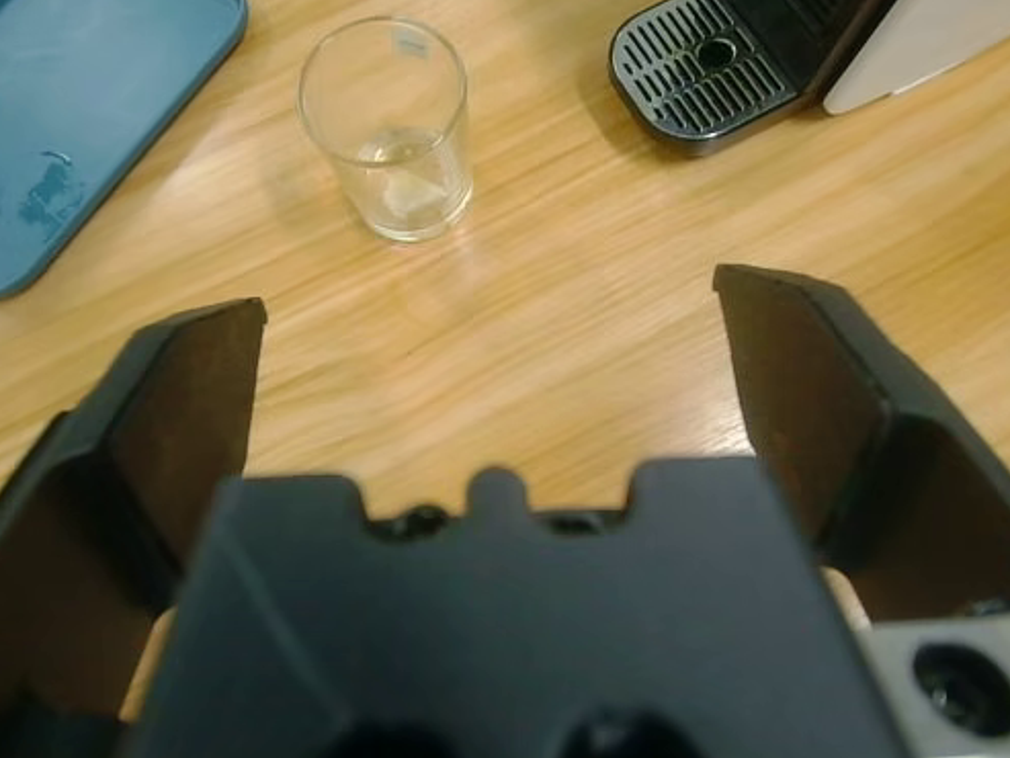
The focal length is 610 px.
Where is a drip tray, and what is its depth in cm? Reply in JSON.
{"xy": [693, 74], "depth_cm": 31.6}
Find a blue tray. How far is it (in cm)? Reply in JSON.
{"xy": [7, 125], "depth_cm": 35.5}
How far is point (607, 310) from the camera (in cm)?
31.3
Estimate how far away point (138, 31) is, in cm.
36.7
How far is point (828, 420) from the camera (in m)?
0.08
